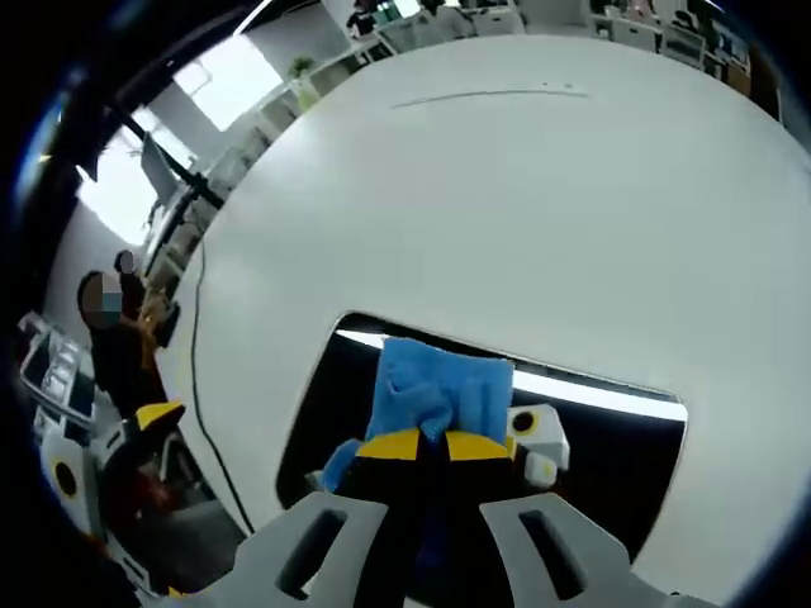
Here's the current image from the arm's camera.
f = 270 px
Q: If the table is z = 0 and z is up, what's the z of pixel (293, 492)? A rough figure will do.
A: 0.00 m
